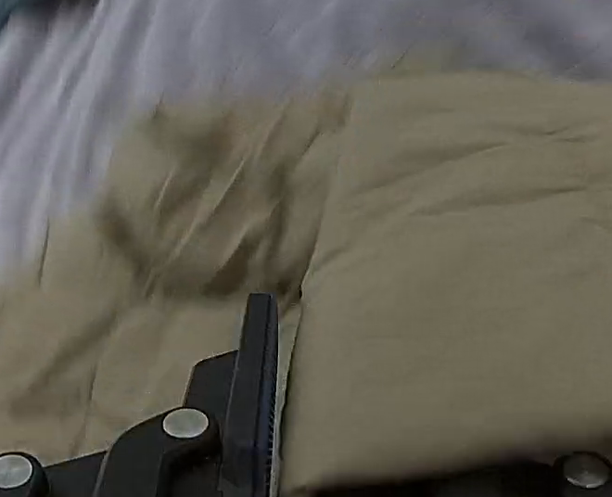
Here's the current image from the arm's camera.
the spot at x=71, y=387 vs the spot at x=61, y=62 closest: the spot at x=71, y=387
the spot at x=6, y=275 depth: 46.7 centimetres
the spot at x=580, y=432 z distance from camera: 7.3 centimetres
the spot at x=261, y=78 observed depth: 47.6 centimetres
